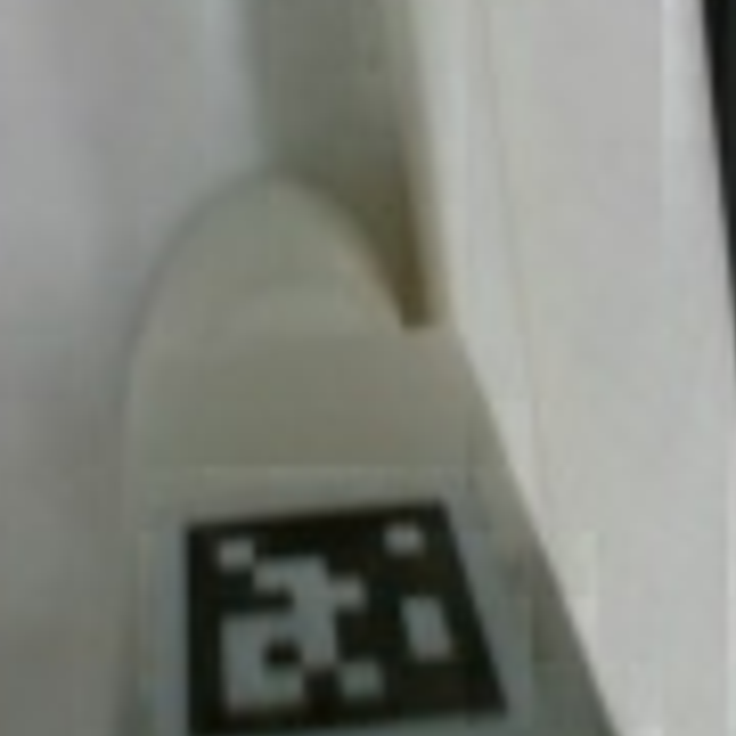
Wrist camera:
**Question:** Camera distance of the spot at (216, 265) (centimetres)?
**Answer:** 14.1 centimetres.

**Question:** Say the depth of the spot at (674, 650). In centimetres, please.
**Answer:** 13.9 centimetres.

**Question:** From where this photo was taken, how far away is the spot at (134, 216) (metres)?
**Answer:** 0.149 metres.

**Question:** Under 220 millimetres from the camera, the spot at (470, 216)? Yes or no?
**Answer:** Yes.

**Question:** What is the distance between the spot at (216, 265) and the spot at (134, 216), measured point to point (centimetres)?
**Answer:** 1.4 centimetres.

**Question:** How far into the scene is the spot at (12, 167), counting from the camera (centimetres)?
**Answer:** 14.6 centimetres.

